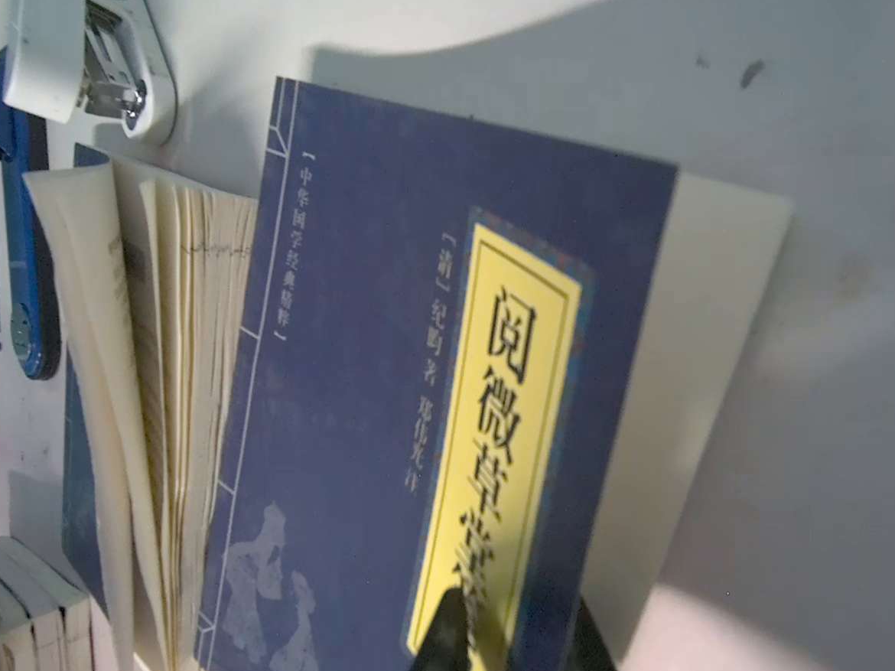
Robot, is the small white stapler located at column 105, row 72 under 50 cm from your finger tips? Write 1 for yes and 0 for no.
1
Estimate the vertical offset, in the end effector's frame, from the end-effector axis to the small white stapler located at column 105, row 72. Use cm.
up 7.6 cm
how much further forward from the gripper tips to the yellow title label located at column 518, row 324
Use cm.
about 1.9 cm
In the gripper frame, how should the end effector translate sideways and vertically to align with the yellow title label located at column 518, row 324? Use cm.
right 0.4 cm and up 4.4 cm
